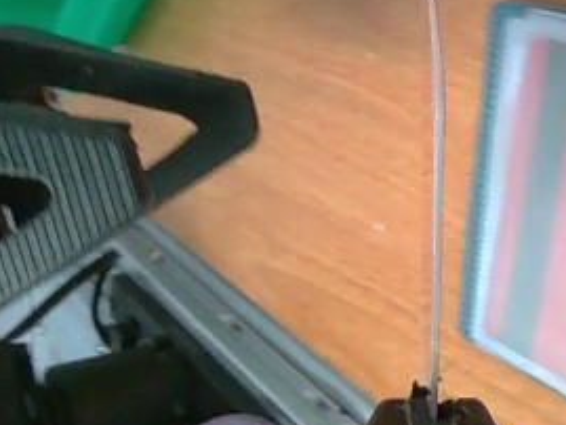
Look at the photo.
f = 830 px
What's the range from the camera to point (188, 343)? 17.4 inches
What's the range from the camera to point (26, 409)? 15.5 inches
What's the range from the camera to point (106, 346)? 21.1 inches
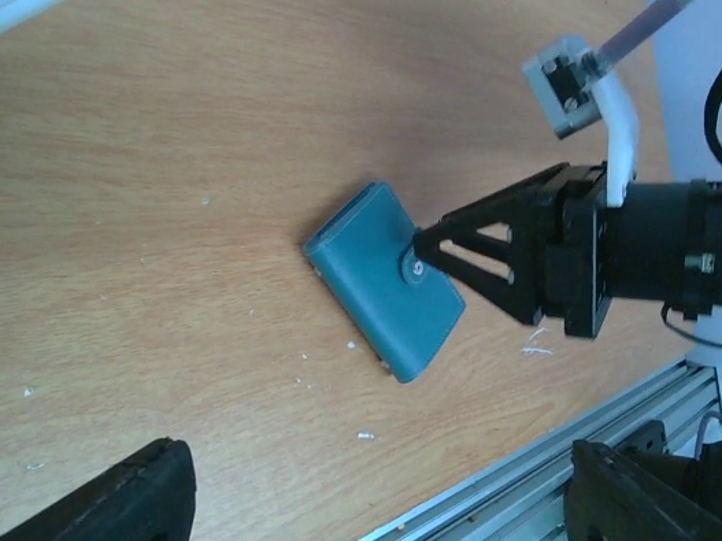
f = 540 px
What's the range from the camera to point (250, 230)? 11.2 inches
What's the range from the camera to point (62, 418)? 8.7 inches
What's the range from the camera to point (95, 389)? 9.0 inches
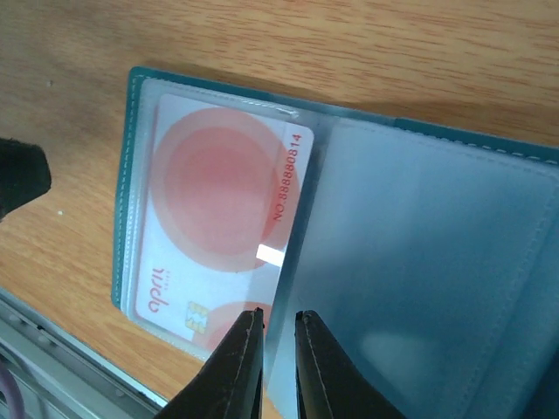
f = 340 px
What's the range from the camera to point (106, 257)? 6.3 inches
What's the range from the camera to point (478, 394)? 3.7 inches
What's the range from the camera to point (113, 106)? 5.6 inches
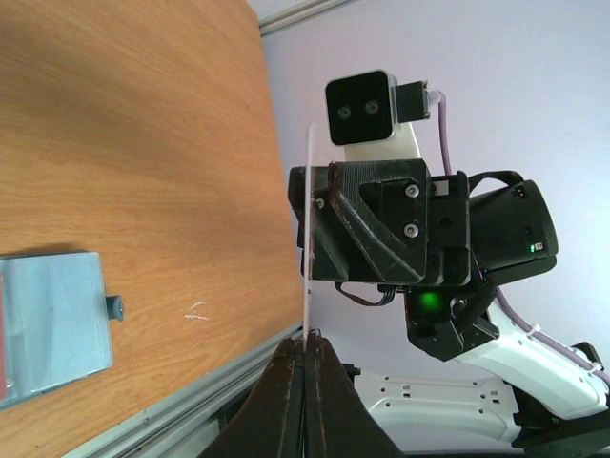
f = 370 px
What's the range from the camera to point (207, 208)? 20.5 inches
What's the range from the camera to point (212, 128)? 22.5 inches
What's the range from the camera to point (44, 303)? 10.7 inches
